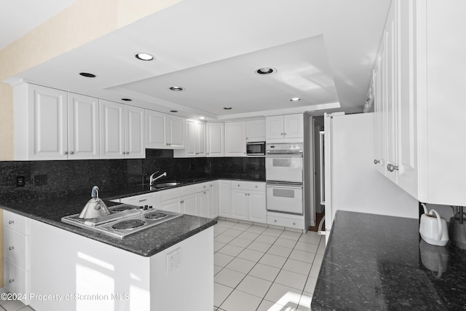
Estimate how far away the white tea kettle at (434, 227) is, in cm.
133.5
